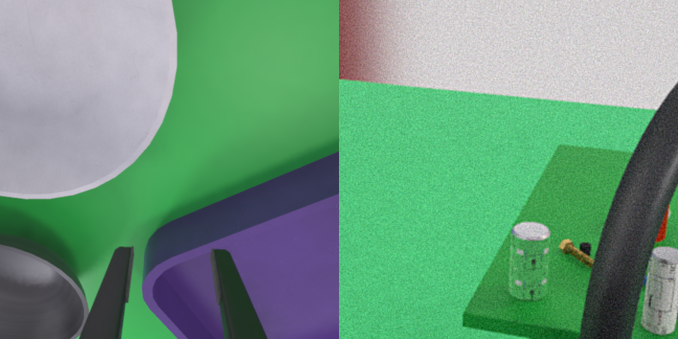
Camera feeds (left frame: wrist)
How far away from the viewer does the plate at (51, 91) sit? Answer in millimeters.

Roughly 147 mm from the viewpoint.

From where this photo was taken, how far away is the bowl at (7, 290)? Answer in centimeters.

It's 22.4 cm away.

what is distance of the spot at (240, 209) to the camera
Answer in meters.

It's 0.173 m away.

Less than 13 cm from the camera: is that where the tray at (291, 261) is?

No

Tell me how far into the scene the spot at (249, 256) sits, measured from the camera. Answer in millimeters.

Somewhere near 209 mm.

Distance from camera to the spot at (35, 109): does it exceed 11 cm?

Yes

